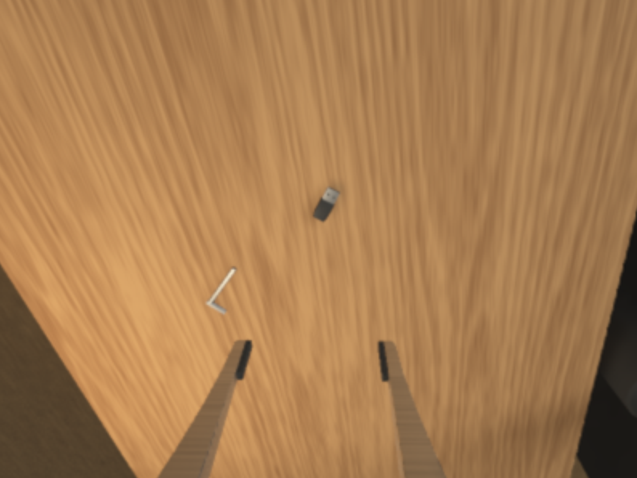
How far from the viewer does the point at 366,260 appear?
358 millimetres

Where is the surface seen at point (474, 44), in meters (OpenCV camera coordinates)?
(0.119, -0.143, 0.268)

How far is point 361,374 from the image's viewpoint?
42.5cm

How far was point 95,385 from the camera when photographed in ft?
1.591

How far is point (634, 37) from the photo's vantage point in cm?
25.3

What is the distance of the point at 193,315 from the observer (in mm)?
414

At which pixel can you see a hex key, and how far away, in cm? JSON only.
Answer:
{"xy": [219, 289], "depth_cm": 38.8}

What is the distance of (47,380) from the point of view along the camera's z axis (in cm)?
166.8

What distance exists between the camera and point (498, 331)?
0.376m

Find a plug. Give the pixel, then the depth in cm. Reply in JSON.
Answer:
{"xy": [326, 204], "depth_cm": 32.9}

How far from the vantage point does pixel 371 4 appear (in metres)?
0.267
